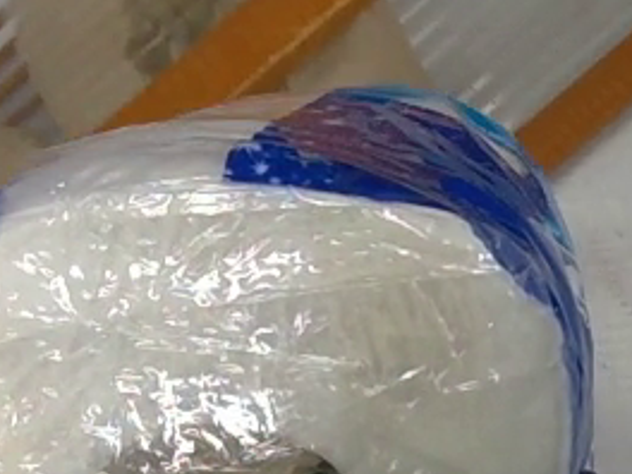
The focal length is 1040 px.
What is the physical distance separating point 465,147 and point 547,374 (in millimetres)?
45

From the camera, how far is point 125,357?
134 millimetres

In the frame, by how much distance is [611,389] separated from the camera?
1.282 feet

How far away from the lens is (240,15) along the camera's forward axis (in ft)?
0.907

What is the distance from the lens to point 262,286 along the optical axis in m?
0.130

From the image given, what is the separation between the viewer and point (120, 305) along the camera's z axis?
0.439 ft

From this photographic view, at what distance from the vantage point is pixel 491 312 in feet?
0.416

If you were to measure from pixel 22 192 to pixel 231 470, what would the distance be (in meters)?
0.043

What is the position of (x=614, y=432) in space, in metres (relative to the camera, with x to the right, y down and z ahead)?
(0.116, 0.076, 0.388)

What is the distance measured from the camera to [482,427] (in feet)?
0.422

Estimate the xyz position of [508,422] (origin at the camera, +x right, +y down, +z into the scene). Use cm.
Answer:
(2.4, 2.3, 12.8)

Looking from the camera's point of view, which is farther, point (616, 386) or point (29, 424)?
point (616, 386)

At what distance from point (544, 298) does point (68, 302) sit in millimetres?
59

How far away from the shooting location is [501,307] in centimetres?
12.7

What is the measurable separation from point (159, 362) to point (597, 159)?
306 millimetres

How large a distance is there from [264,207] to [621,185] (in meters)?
0.301

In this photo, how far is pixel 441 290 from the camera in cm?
12.7

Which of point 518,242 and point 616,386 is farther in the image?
point 616,386

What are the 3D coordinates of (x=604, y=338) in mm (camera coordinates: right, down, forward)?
(113, 39, 395)

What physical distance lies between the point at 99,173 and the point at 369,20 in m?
0.175
